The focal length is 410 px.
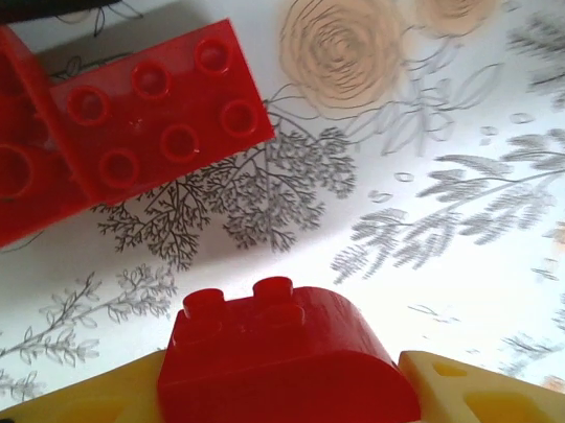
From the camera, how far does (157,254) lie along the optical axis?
0.128 metres

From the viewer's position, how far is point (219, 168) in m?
0.127

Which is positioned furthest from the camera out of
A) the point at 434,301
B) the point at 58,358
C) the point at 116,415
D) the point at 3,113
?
the point at 434,301

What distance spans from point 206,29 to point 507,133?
10.7 cm

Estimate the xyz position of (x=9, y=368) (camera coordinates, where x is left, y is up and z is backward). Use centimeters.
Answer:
(8.5, -4.9, -12.5)

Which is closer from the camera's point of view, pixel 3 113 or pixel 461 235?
pixel 3 113

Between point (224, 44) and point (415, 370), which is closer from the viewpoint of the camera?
point (415, 370)

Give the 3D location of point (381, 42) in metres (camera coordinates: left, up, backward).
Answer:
(-0.031, 0.053, -0.129)

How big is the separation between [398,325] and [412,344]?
1.0cm

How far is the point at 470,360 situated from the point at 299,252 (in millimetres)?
83

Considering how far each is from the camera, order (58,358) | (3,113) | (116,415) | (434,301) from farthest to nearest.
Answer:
(434,301)
(58,358)
(3,113)
(116,415)

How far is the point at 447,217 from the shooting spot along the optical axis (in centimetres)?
14.3

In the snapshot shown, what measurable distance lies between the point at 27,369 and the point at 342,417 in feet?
0.347

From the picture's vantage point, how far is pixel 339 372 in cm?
7.3

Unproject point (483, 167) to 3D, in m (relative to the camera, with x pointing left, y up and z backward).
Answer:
(-0.071, 0.015, -0.142)

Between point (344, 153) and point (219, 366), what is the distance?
0.270 feet

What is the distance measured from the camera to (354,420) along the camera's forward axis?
7.5 centimetres

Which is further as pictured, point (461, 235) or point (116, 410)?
point (461, 235)

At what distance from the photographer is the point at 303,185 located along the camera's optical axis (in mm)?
132

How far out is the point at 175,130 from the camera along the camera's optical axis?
0.104m

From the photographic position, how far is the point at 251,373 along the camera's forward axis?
0.234 feet

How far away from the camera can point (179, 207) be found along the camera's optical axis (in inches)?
4.98
